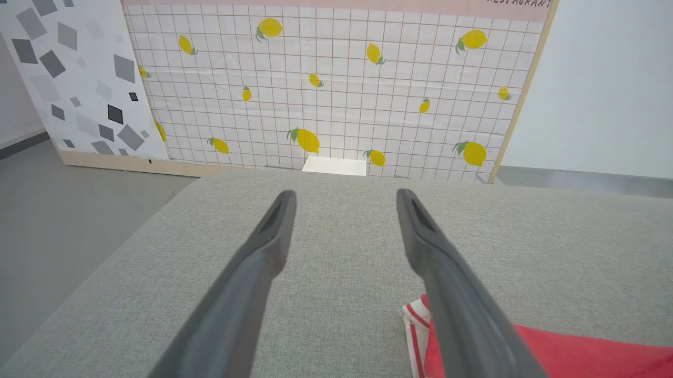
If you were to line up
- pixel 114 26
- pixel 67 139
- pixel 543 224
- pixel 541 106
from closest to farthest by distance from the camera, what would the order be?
pixel 543 224 < pixel 114 26 < pixel 541 106 < pixel 67 139

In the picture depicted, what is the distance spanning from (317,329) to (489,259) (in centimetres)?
19.6

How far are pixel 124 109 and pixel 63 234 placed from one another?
1.594 feet

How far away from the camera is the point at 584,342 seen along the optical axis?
19.0 cm

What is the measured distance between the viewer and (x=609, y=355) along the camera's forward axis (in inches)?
7.05

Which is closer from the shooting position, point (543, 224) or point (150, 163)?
point (543, 224)

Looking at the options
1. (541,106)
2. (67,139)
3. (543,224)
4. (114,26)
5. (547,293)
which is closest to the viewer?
(547,293)

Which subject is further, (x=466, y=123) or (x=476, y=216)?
(x=466, y=123)

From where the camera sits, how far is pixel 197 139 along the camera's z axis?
0.984 m

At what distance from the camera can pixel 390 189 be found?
40.3cm

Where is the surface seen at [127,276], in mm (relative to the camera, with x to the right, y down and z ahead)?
(-219, 103, 263)

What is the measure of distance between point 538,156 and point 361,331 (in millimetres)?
1227

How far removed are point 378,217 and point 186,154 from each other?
0.961 metres

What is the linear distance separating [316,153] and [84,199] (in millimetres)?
941

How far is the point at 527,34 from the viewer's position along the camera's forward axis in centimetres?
70.4

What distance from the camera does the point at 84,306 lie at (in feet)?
0.758

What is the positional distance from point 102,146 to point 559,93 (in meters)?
1.850

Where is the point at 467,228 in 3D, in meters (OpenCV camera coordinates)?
(0.166, 0.062, 0.319)

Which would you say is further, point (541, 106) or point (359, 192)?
point (541, 106)

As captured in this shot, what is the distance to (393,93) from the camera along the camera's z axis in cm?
82.2

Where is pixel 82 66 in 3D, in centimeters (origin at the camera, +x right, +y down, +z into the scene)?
(-89.5, -39.8, 86.6)

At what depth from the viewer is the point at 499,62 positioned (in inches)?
29.39

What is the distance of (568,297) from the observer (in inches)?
9.19
